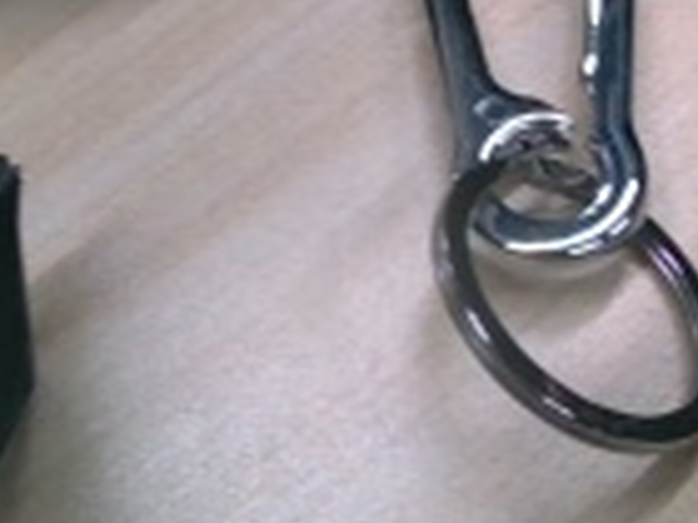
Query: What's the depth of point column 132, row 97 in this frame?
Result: ~4.5 inches
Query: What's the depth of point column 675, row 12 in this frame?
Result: ~4.7 inches
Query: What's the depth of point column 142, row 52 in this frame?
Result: ~4.6 inches
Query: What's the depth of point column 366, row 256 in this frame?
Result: ~4.2 inches
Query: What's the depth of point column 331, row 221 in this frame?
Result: ~4.3 inches
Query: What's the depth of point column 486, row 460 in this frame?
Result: ~4.0 inches
